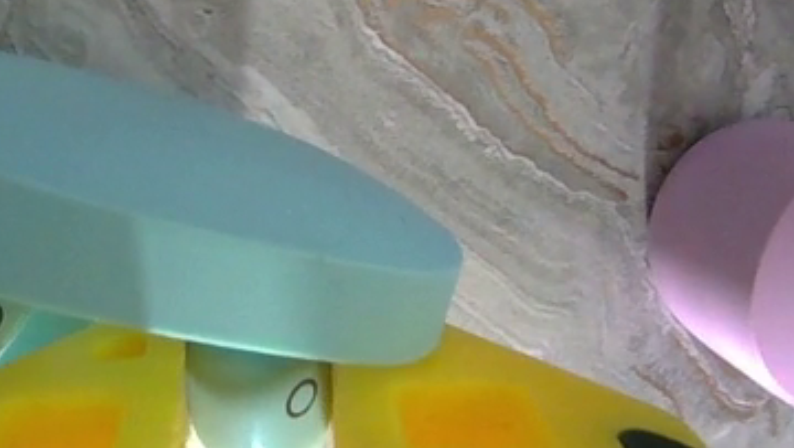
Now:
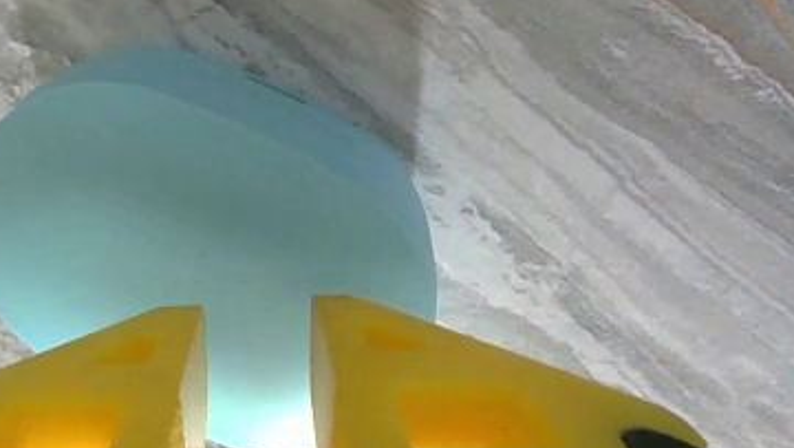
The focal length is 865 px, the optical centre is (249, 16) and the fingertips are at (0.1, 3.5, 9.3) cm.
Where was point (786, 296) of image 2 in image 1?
[503, 321]
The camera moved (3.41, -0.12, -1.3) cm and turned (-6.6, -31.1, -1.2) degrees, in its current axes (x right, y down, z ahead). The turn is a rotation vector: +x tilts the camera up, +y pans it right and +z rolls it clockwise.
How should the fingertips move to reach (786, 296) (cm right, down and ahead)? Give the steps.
Same point in image 1: (503, 321)
Lens distortion: small
With the camera's turn undone = (503, 321) rotated by (6.6, 31.1, 1.2) degrees = (1152, 322)
Shift in x = 1152 - 786 = 366 px
Pixels from centre = 1152 - 249 = 903 px
Depth = (focal length * move right - pixels from centre * move ahead) / shift = (865 * 3.41 - 903 * (-1.3)) / 366 = (2949.65 - (-1173.9)) / 366 = 4123.55 / 366 = 11.3 cm
Right of the camera = (x - centre x) * depth / focal length = (786 - 249) * 11.3 / 865 = 7.0 cm
Down from the camera = (y - centre y) * depth / focal length = (296 - 16) * 11.3 / 865 = 3.7 cm
From the fingertips = (right, down, depth) - fingertips = (7.0, 3.7, 11.3) - (0.1, 3.5, 9.3) = (6.9, 0.2, 2.0) cm
Between the fingers? no
